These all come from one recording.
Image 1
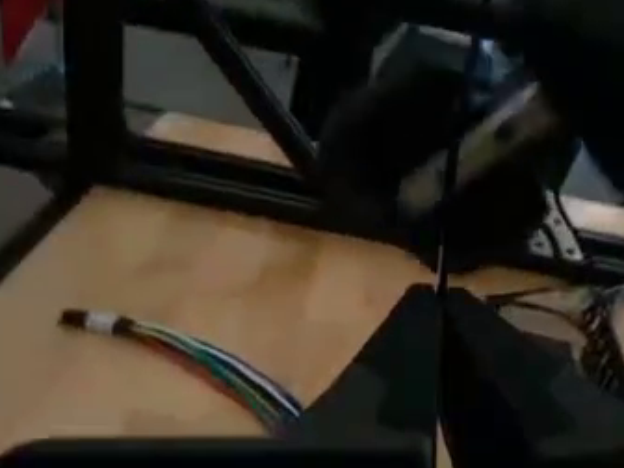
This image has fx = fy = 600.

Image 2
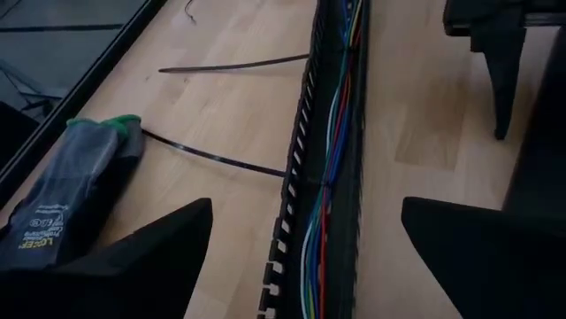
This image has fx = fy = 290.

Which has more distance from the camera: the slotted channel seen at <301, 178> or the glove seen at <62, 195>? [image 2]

the glove

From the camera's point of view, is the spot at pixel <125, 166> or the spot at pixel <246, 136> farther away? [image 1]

the spot at pixel <246, 136>

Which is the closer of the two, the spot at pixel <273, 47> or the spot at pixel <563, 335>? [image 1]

the spot at pixel <563, 335>

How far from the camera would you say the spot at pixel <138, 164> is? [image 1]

55.0 centimetres

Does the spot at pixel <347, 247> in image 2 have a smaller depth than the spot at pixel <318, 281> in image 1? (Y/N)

Y

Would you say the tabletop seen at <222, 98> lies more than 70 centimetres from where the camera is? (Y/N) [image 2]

N

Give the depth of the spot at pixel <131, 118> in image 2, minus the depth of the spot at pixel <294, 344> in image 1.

-9.0 centimetres

